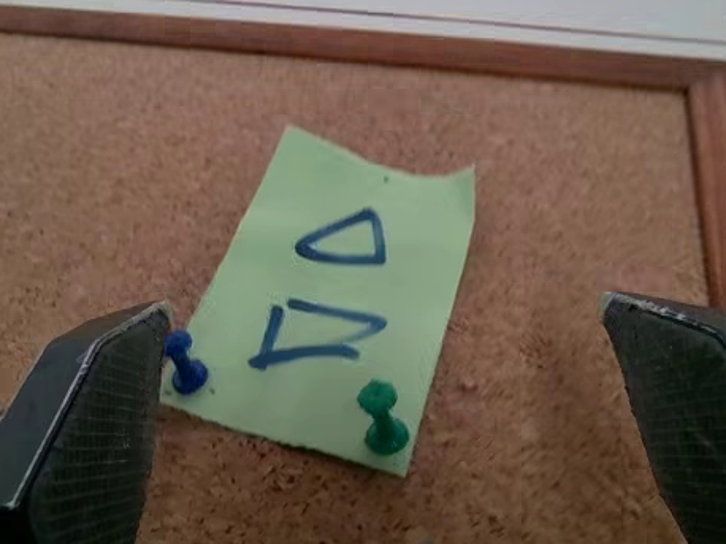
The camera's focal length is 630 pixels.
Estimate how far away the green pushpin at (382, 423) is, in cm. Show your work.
Physical size ~ 1.3 cm
Edge pixels: (369, 383), (393, 454)
Size in pixels = sqrt((393 - 369)**2 + (454 - 383)**2) = 75 px
Depth = focal length * physical size / size in pixels = 630 * 1.3 / 75 = 10.9 cm
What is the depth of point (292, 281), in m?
0.139
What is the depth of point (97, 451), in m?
0.072
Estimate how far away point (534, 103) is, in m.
0.180
